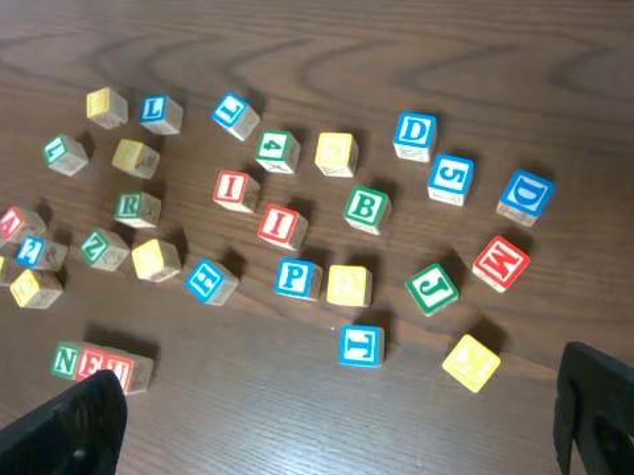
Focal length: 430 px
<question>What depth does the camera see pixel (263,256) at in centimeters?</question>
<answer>Somewhere near 40.5 cm.</answer>
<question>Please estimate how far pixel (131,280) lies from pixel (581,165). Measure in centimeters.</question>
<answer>Roughly 43.1 cm in a straight line.</answer>
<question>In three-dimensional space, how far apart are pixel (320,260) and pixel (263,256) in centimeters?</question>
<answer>Around 5.6 cm, point to point.</answer>
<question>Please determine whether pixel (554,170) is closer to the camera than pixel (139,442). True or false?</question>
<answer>true</answer>
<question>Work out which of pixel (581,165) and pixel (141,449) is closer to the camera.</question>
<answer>Pixel (581,165) is closest.</answer>
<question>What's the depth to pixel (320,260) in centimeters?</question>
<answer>I'd estimate 38.8 cm.</answer>
